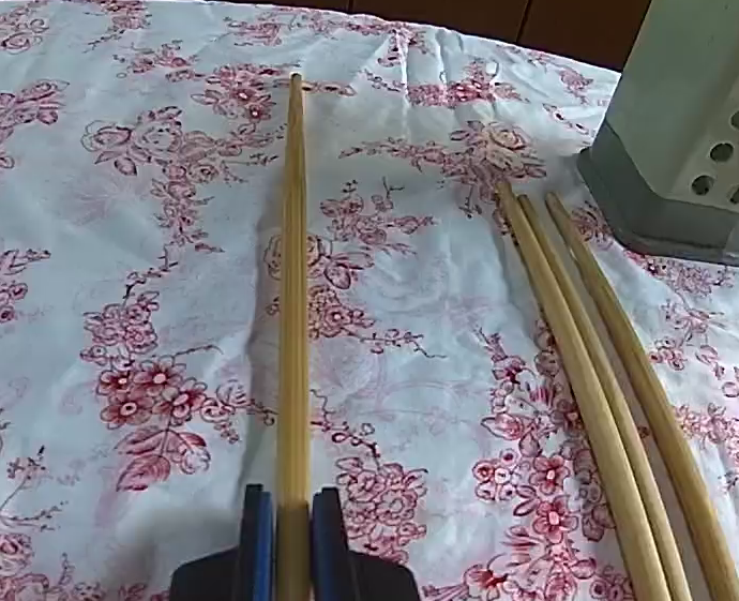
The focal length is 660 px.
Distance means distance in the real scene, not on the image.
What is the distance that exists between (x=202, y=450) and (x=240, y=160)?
0.349ft

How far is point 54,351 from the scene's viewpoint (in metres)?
0.142

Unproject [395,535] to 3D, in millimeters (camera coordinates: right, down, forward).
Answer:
(6, 48, 131)

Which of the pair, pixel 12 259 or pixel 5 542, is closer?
pixel 5 542

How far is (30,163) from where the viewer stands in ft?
0.614

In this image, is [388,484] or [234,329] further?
[234,329]

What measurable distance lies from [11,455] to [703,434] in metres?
0.179

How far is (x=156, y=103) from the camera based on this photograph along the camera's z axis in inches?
8.75

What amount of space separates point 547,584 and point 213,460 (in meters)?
0.077

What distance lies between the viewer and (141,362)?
147 millimetres

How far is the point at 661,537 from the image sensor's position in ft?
0.447

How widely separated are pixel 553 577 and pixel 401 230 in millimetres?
110

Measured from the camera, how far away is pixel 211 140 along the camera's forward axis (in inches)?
8.35

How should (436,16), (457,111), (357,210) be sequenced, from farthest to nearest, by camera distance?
1. (436,16)
2. (457,111)
3. (357,210)

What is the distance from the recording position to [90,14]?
26.9 centimetres

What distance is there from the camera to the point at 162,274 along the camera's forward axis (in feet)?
0.545

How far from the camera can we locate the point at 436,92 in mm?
265

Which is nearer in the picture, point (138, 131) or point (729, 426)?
point (729, 426)

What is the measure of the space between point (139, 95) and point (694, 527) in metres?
0.226

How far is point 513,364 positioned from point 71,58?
0.682ft

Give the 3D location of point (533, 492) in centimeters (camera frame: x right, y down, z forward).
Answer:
(3.9, 4.3, 14.5)

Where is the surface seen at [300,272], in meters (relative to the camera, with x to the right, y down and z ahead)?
(-0.018, -0.007, 0.174)

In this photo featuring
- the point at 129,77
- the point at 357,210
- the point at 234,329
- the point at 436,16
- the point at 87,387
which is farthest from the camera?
the point at 436,16
